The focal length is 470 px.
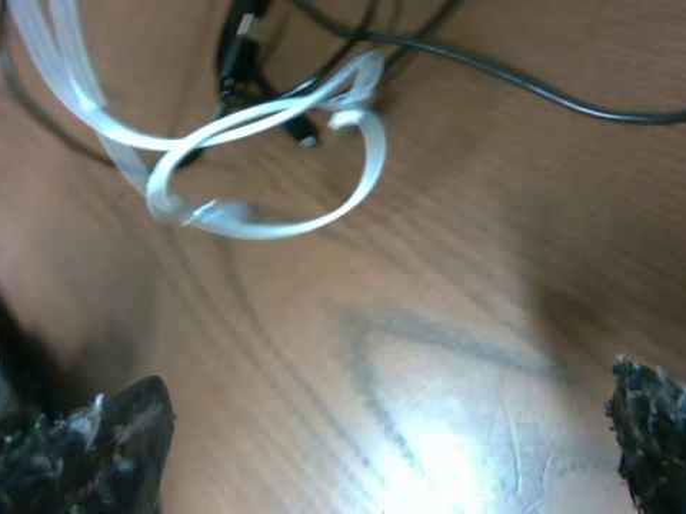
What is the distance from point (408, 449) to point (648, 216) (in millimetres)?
136

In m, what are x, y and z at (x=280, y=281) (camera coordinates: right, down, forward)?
(-0.033, 0.014, 0.254)

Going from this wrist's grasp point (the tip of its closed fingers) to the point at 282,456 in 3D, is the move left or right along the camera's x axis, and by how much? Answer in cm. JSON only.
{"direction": "left", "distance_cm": 3.7}

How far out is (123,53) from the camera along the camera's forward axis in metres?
0.38

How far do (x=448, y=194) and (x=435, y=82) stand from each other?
0.06m

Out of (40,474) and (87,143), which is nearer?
(40,474)

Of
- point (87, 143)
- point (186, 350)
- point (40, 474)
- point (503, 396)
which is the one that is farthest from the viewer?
point (87, 143)

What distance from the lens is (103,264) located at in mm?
342

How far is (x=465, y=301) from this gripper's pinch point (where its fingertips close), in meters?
0.11

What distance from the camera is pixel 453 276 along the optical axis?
0.20 m

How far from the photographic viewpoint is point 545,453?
0.559 feet

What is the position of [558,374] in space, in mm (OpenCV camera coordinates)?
(83, 46, 173)

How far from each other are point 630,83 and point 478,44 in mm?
72

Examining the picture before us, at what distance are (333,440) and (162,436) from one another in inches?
5.32

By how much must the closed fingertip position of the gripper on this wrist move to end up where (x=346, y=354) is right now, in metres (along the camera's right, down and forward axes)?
(-0.005, 0.013, 0.130)

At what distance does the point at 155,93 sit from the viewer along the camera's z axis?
1.146 feet

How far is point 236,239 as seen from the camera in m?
0.28

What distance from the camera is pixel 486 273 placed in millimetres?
195

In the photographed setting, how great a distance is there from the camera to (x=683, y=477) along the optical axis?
0.250 ft

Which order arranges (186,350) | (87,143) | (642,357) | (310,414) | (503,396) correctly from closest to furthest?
(642,357), (503,396), (310,414), (186,350), (87,143)

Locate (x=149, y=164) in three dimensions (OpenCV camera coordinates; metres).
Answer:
(-0.135, -0.065, 0.336)

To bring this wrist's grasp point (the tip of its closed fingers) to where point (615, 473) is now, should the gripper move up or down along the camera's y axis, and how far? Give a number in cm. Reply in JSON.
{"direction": "down", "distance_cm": 4.3}

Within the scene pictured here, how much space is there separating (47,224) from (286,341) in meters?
0.27

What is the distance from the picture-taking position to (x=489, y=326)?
19.1 cm

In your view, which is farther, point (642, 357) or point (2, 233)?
point (2, 233)

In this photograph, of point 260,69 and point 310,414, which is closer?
point 310,414

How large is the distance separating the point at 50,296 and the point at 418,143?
1.014 ft
